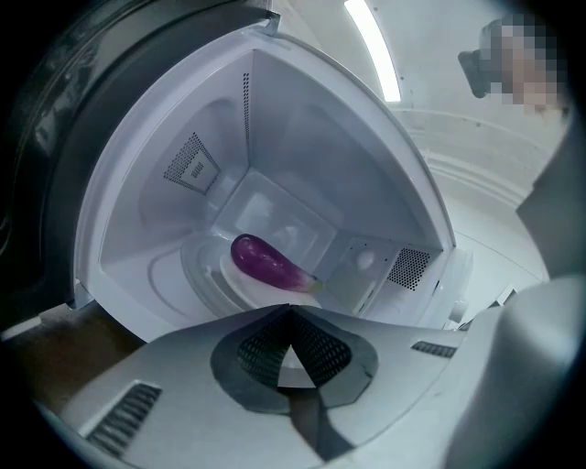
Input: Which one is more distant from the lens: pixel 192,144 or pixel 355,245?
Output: pixel 355,245
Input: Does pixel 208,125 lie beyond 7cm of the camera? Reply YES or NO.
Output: YES
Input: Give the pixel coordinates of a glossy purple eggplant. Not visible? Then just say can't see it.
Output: 266,261
